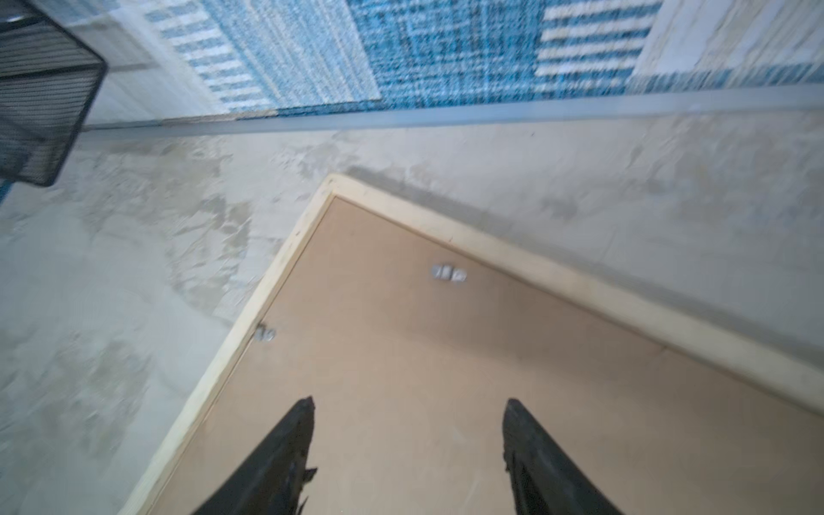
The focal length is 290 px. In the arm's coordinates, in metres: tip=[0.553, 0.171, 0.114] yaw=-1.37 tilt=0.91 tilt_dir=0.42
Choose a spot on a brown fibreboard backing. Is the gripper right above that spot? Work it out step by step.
Brown fibreboard backing: at (410, 352)
Where the gripper would land: (446, 404)
Offset right in the image ≈ -0.022 m
Offset up in the image ≈ 0.029 m
Image right, in the arm's axes = (cos(yaw), sin(yaw)) = (cos(-1.37), sin(-1.37)) = (0.199, -0.980)
Image up, in the arm's axes = (-sin(yaw), cos(yaw)) = (0.980, 0.199)
Move = offset right × image right + offset up × image up = -0.022 × (0.199, -0.980) + 0.029 × (0.980, 0.199) = (0.024, 0.027) m
New position = tip + move = (0.553, 0.171) + (0.024, 0.027) = (0.577, 0.198) m
Distance to move = √(0.024² + 0.027²) = 0.036 m
Lined up (within 0.02 m)? 0.036 ≥ 0.02, so no
